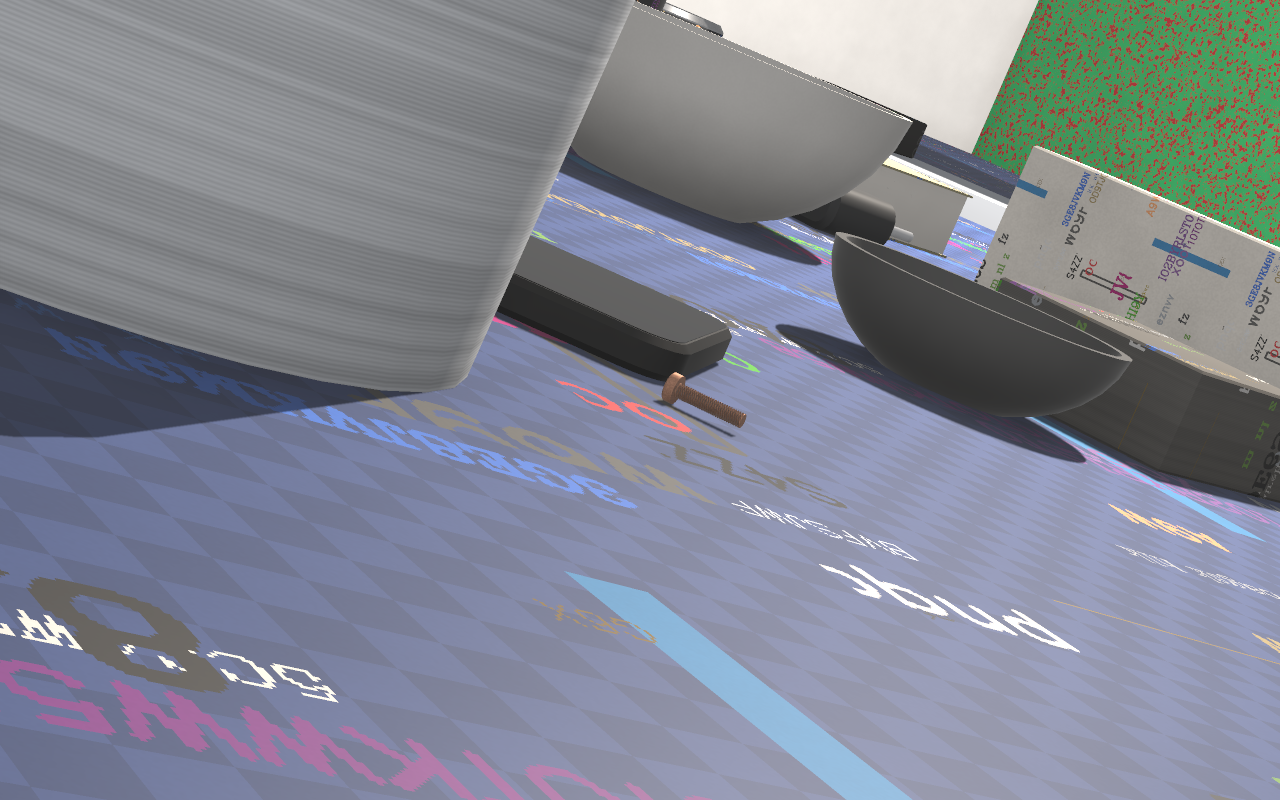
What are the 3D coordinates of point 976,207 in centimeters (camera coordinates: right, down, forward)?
(22.1, -12.6, 183.0)

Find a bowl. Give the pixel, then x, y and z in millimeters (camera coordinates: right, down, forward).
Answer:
(728, 124), at (30, -93, 943)

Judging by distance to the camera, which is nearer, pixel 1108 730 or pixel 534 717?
pixel 534 717

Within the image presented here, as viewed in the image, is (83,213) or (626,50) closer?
(83,213)

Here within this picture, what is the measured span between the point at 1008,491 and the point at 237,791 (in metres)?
0.389

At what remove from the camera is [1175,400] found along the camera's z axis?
0.763 metres

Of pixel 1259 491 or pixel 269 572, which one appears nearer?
pixel 269 572

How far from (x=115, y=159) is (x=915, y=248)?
942 millimetres

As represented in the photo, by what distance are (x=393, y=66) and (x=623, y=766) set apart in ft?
0.466

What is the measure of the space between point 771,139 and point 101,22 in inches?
23.36

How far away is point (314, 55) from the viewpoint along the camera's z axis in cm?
37.9

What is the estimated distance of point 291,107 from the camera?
0.380 meters

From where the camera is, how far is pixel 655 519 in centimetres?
40.5

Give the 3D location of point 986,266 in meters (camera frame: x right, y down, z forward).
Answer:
(0.115, -0.044, 0.923)

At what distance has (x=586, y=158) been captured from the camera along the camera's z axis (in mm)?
994

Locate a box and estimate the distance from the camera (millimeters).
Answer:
(1173, 403), 763 millimeters

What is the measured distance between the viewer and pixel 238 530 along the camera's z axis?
0.993ft

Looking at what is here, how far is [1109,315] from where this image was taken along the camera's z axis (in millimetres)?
835

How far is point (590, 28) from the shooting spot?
0.420 meters
